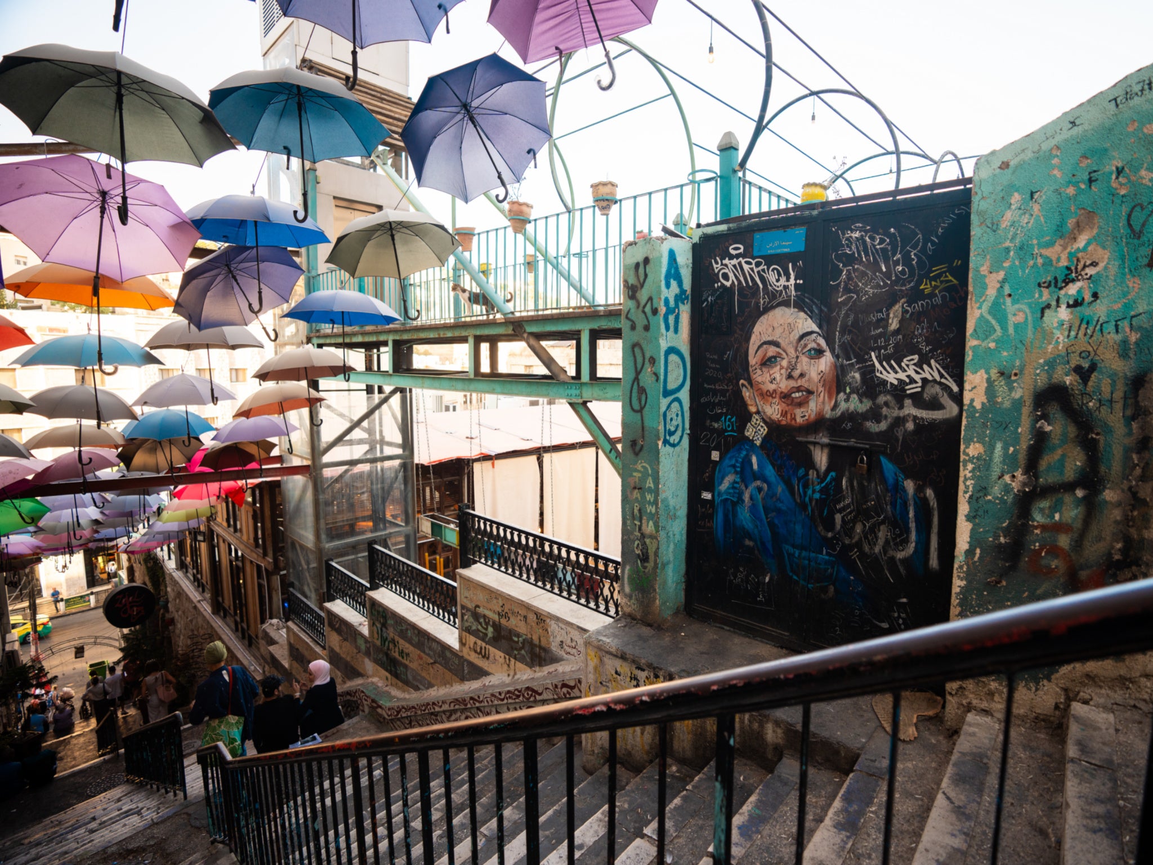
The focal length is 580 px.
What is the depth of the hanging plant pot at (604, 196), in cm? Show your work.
Opposite edges: (604, 180), (604, 216)
Physical size ≈ 34.4 cm
Apparent size = 216 − 180 = 36 px
Depth = focal length × physical size / apparent size = 580 × 34.4 / 36 = 554.2 cm
